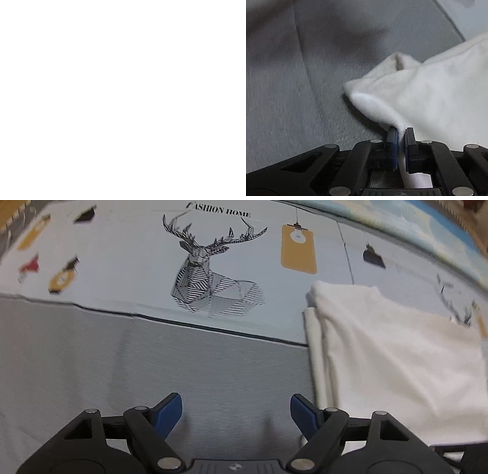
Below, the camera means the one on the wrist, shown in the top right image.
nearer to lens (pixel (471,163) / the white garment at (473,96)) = Pixel (471,163)
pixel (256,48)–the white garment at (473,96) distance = 255 mm
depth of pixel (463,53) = 221 mm
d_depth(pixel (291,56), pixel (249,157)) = 45 mm
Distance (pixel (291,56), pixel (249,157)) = 117 mm
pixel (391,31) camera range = 251 mm
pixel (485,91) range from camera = 204 mm
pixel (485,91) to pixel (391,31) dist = 136 mm
